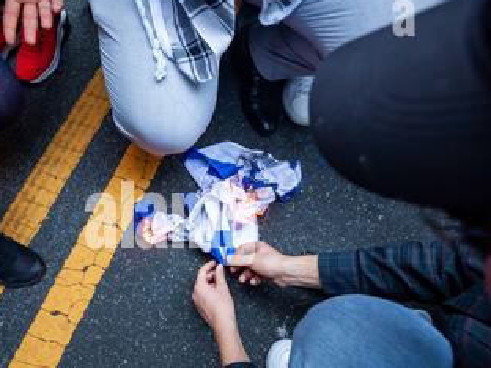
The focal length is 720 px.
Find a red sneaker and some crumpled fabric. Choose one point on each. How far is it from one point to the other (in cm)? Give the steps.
Red sneaker: pixel (43, 52), depth ≈ 177.1 cm
Crumpled fabric: pixel (222, 200), depth ≈ 165.3 cm
Difference in the image plane ≈ 57.1 cm
Depth difference = 177.1 - 165.3 = 11.8 cm
Straight-line distance = √(difference in the image plane² + depth difference²) = √(57.1² + 11.8²) = 58.3 cm
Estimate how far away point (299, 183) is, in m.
1.703
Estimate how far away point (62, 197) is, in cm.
170.8
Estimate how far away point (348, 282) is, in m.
1.502
